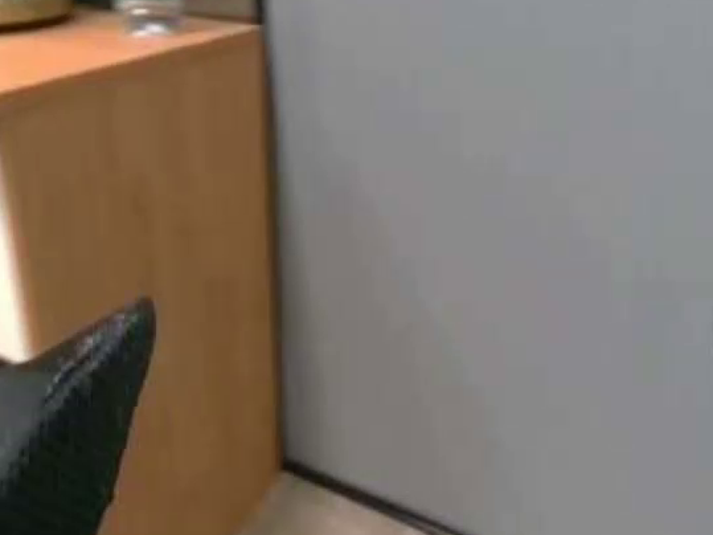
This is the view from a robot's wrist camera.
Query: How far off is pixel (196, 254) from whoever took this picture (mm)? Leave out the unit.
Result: 651
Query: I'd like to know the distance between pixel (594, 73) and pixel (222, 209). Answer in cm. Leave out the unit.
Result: 37.7
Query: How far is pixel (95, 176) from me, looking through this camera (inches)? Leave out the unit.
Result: 20.7
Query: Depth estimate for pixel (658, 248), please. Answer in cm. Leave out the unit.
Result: 56.8
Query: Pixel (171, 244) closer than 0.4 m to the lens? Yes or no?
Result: no
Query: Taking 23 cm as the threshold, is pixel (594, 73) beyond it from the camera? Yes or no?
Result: yes
